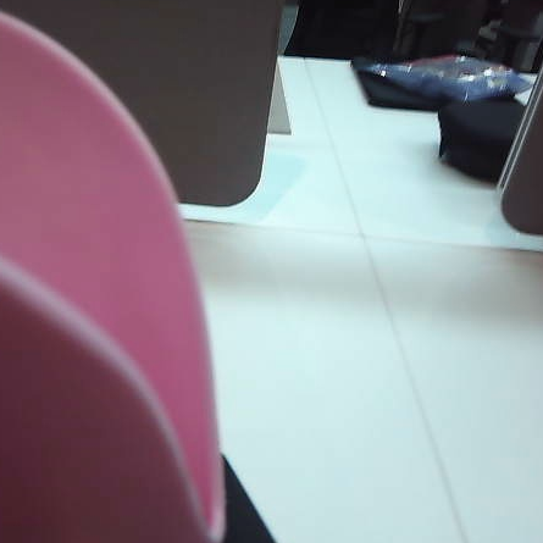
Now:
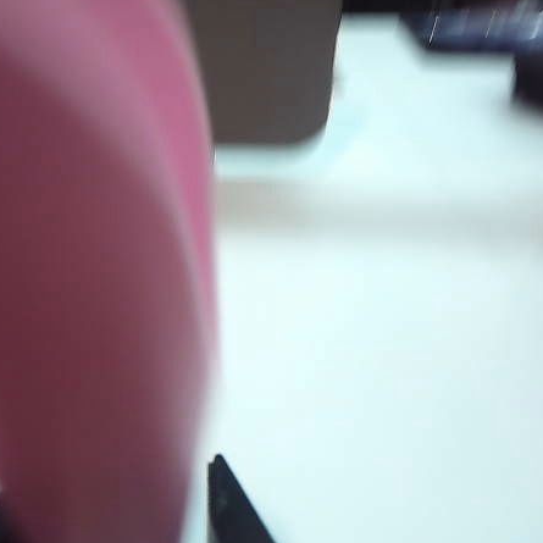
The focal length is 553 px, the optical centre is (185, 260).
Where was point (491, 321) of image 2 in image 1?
[385, 381]
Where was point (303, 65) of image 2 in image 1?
[238, 135]
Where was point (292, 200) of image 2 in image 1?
[227, 254]
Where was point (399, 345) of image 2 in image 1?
[302, 403]
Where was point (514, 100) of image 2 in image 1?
[439, 160]
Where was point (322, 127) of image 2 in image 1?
[254, 191]
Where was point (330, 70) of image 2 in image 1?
[262, 137]
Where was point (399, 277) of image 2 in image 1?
[312, 336]
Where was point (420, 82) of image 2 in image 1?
[360, 135]
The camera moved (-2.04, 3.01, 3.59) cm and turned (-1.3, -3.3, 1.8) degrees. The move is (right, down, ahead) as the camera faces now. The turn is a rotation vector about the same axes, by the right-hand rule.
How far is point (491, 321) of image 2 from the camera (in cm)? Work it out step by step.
Match in image 1: (385, 381)
Lens distortion: small
Without the rotation = (385, 381) rotated by (1.3, 3.3, -1.8) degrees = (424, 364)
Shift in x = 424 - 491 = -67 px
Pixels from centre = 424 - 185 = 239 px
Depth = (focal length * move right - pixels from centre * move ahead) / shift = (553 * (-2.04) - 239 * 3.59) / (-67) = (-1128.12 - 858.01) / (-67) = -1986.13 / (-67) = 29.6 cm
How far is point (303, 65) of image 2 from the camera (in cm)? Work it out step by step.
Match in image 1: (238, 135)
Lens distortion: small
Without the rotation = (238, 135) rotated by (1.3, 3.3, -1.8) degrees = (267, 119)
Shift in y = 119 - 65 = 54 px
Pixels from centre = 119 - 260 = -141 px
Depth = (focal length * move down - pixels from centre * move ahead) / shift = (553 * 3.01 - (-141) * 3.59) / 54 = (1664.53 - (-506.19)) / 54 = 2170.72 / 54 = 40.2 cm
